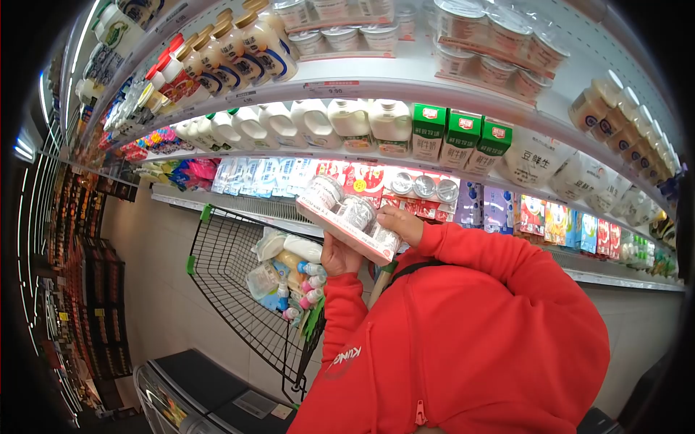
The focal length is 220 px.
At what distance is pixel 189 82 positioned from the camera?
0.346m

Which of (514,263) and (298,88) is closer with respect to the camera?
(514,263)

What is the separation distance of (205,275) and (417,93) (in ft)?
3.611

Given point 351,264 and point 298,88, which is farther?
point 351,264

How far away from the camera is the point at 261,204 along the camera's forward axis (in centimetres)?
114.4

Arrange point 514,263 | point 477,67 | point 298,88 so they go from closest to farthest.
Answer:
1. point 477,67
2. point 514,263
3. point 298,88

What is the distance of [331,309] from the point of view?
1.462ft

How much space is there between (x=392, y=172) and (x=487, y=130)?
373 millimetres

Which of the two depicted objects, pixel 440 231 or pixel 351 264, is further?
pixel 351 264

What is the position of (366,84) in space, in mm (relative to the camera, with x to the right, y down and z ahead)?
(26, -247, 329)

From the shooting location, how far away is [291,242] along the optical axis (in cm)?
88.0

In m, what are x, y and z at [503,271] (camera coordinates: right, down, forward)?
(0.266, 0.077, 0.320)

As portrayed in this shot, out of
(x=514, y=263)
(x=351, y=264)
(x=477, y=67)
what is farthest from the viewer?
(x=351, y=264)

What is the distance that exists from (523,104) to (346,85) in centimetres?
32.1

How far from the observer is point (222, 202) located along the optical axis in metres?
1.166

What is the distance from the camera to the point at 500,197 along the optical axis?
2.415 feet

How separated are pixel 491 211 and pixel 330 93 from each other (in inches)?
28.53

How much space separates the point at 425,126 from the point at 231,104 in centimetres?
45.6

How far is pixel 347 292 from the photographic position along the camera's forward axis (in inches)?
17.22

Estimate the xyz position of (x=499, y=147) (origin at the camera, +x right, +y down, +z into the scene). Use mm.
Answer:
(336, -181, 400)

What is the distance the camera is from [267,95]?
382mm

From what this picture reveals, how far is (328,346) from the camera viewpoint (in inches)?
16.24

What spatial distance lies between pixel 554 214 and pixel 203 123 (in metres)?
1.363
